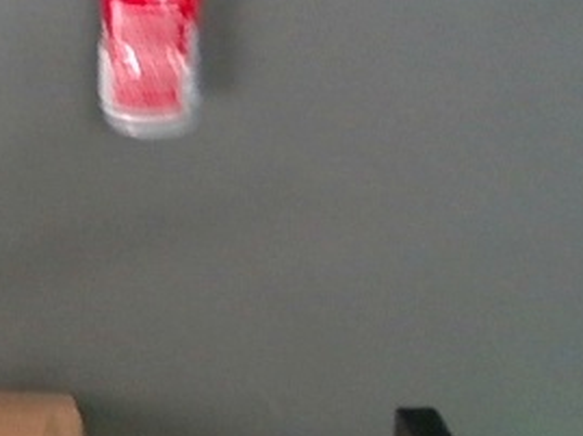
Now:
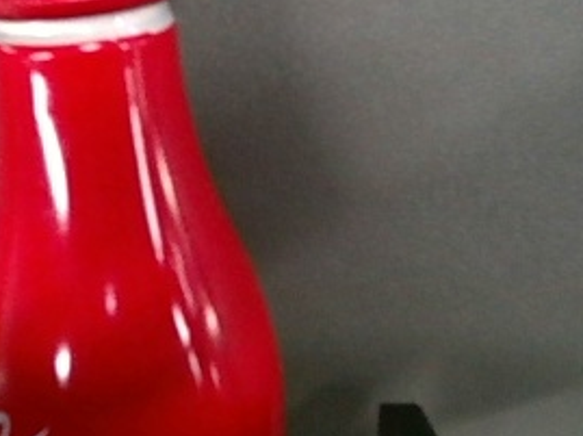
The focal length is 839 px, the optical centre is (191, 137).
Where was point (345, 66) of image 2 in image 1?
out of view
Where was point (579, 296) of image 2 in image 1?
out of view
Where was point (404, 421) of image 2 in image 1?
on the gripper
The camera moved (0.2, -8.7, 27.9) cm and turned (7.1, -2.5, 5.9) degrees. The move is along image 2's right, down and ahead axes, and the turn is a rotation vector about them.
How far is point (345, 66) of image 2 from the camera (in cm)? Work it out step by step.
Match in image 1: out of view, so can't triangulate
Depth by eye ≈ 15.2 cm
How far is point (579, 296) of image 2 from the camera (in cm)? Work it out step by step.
Match in image 1: out of view, so can't triangulate
Depth by eye ≈ 16.6 cm
